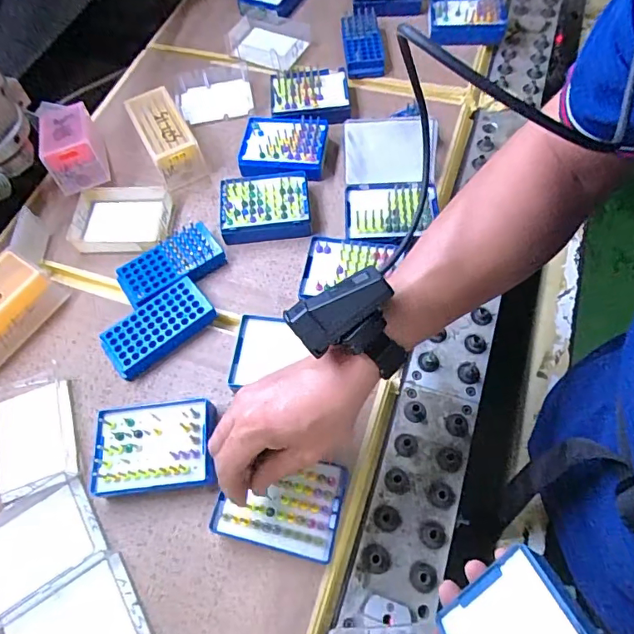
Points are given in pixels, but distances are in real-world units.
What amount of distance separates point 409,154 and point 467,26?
26.1 centimetres

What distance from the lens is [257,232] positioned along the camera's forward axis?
54.7 cm

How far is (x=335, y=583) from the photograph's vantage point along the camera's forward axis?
0.41m

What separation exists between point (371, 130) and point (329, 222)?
116mm

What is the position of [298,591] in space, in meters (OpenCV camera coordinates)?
(-0.016, 0.231, 0.392)

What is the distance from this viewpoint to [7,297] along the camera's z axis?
48.6 cm

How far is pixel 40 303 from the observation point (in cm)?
51.4

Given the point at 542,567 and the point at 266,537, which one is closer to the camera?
the point at 542,567

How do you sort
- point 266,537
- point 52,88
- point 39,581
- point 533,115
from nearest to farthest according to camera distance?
1. point 533,115
2. point 266,537
3. point 39,581
4. point 52,88

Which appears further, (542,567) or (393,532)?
(393,532)

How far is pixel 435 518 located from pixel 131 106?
613mm

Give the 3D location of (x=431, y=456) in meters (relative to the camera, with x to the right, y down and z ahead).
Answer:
(0.110, 0.134, 0.449)

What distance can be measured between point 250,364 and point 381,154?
303 millimetres

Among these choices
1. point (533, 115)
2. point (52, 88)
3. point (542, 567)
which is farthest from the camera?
point (52, 88)

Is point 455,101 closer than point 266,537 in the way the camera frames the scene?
No

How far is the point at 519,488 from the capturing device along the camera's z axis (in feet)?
1.38

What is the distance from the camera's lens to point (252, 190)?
22.05 inches

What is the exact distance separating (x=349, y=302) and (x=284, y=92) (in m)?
0.43

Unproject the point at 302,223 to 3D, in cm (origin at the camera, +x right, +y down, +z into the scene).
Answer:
(-1.7, -10.9, 54.1)

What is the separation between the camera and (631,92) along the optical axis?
237 millimetres

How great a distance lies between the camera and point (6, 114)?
0.53 meters

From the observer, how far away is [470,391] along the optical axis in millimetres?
475

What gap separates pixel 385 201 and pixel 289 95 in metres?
0.23
